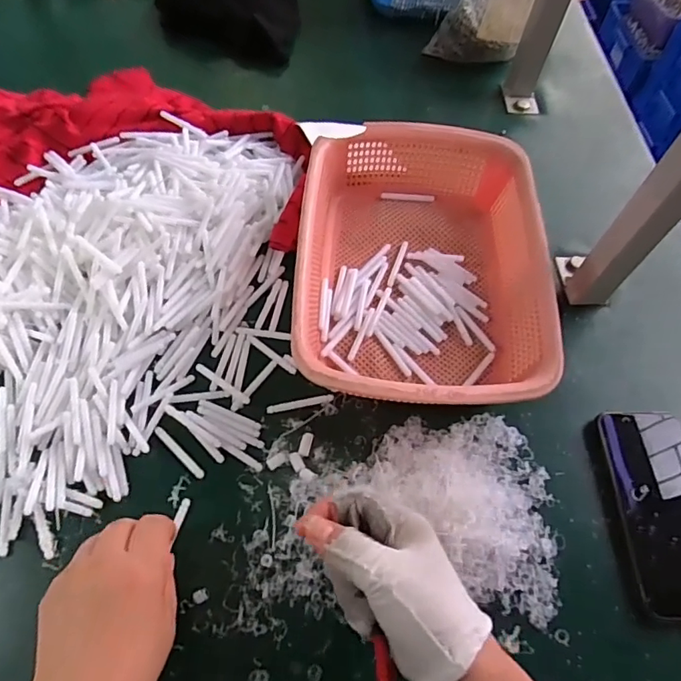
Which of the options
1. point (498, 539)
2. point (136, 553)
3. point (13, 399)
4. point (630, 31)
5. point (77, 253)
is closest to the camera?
point (136, 553)

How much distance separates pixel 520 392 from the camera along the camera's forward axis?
392 mm

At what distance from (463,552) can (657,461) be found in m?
0.18

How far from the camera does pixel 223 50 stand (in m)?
0.73

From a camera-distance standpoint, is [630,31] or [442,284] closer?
[442,284]

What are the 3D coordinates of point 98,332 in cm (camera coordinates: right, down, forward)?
(-21.7, -0.7, 46.8)

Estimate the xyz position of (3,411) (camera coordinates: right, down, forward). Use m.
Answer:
(-0.281, 0.059, 0.433)

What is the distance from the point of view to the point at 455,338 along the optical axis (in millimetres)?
489

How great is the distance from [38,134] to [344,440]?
0.47 m

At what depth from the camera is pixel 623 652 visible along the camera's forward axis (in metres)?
0.38

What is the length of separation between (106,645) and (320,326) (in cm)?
28.6

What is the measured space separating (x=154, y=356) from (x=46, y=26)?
0.74 m

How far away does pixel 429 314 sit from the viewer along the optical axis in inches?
19.67

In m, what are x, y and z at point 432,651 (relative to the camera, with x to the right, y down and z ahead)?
(0.050, 0.168, 0.280)

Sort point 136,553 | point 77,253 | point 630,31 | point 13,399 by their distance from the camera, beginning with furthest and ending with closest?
point 630,31 > point 77,253 > point 13,399 > point 136,553

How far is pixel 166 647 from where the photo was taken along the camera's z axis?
321 millimetres

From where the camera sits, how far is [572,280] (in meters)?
0.52

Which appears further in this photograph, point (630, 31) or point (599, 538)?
point (630, 31)

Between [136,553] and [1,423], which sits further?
[1,423]

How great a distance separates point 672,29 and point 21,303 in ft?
5.22

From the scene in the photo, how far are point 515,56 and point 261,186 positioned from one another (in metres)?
0.37

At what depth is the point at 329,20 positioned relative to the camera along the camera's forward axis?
2.441ft

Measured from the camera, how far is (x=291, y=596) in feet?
1.26
